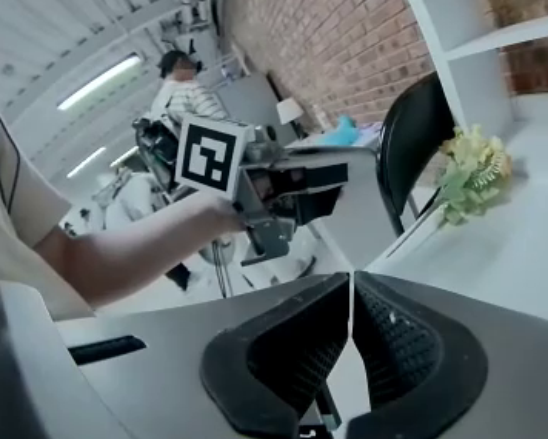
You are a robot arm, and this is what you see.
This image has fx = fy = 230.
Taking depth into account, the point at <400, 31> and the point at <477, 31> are 39 centimeters apart.
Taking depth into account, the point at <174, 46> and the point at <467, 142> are 370 centimeters apart.
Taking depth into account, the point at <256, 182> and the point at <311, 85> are 145 centimeters apart.
